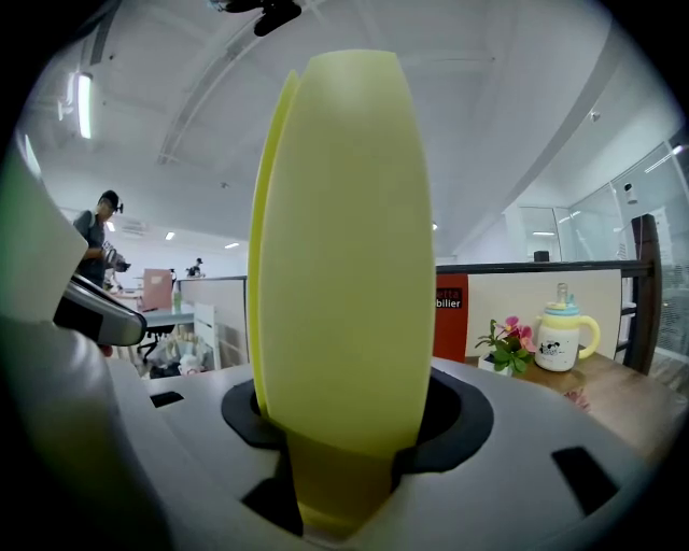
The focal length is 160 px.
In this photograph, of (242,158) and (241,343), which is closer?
(241,343)

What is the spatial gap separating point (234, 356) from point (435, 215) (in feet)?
17.351

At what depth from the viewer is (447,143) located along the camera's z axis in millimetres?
2275

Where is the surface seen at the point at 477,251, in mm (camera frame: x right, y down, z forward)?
(3069, -584, 3360)

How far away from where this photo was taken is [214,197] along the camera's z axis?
2948 millimetres

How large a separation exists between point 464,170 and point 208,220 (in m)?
6.473

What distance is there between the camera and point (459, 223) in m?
3.756

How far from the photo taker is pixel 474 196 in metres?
2.762

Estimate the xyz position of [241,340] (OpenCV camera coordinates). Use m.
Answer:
(-0.658, 0.393, 0.826)

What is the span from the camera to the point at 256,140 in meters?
2.132

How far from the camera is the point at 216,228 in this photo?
3.890 meters

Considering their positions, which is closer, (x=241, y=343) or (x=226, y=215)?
(x=241, y=343)

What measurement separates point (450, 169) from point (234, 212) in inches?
210.11

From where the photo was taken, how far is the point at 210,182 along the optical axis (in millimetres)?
2551

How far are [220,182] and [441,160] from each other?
15.457 ft

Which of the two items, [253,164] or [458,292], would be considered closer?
[458,292]

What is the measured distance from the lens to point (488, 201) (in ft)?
7.772

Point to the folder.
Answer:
[345, 249]
